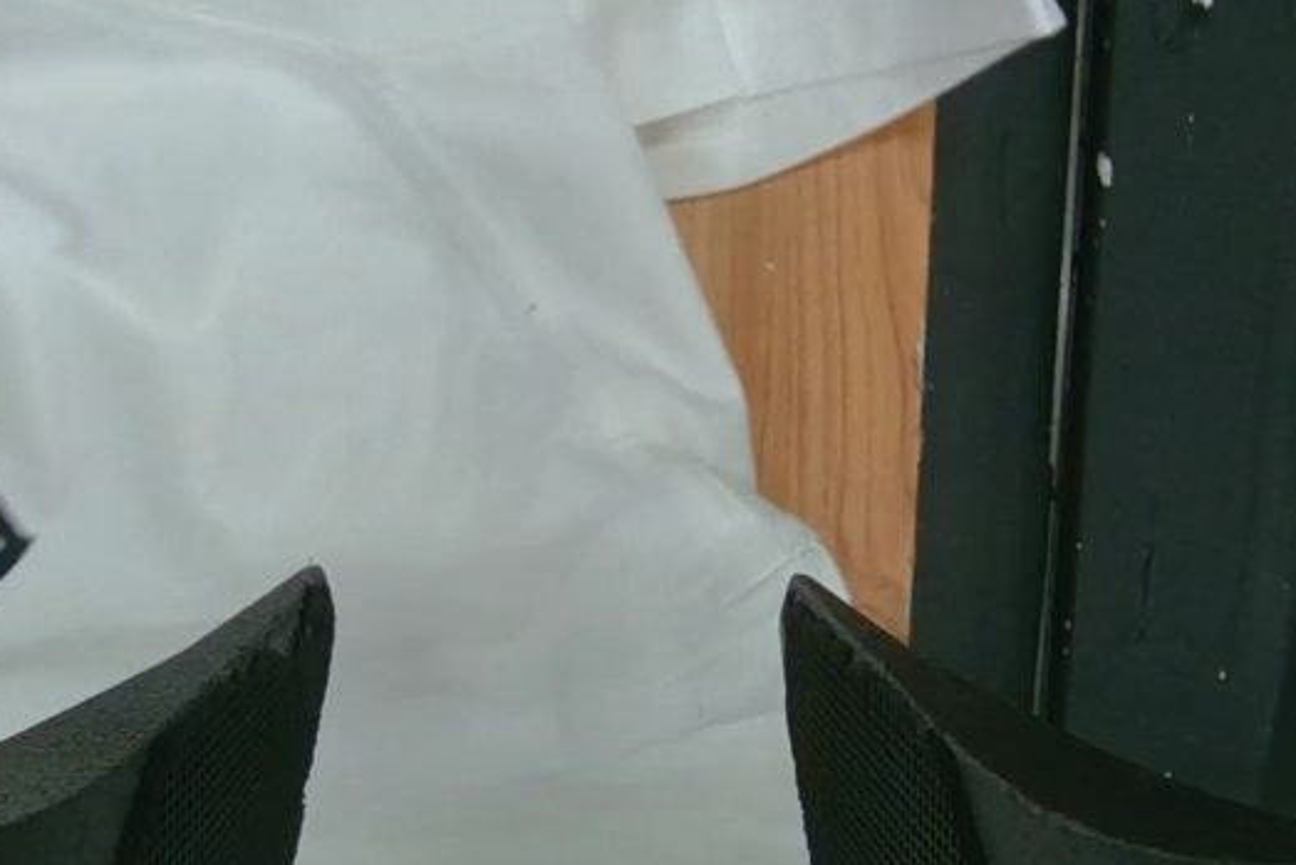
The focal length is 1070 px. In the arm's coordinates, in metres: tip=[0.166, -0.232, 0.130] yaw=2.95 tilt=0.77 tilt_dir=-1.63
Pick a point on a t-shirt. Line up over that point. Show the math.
T-shirt: at (241, 316)
Going straight down, the gripper lands at: (619, 477)
Offset right in the image ≈ -0.078 m
Offset up in the image ≈ 0.039 m
Image right, in the arm's axes = (cos(yaw), sin(yaw)) = (cos(2.95), sin(2.95)) = (-0.982, 0.190)
Image up, in the arm's axes = (-sin(yaw), cos(yaw)) = (-0.190, -0.982)
Move = offset right × image right + offset up × image up = -0.078 × (-0.982, 0.190) + 0.039 × (-0.190, -0.982) = (0.069, -0.053) m
Target = tip + move = (0.166, -0.232) + (0.069, -0.053) = (0.235, -0.285) m
Distance to move = √(0.069² + (-0.053)²) = 0.087 m
Lined up before the move (within 0.02 m)? 0.087 ≥ 0.02, so no
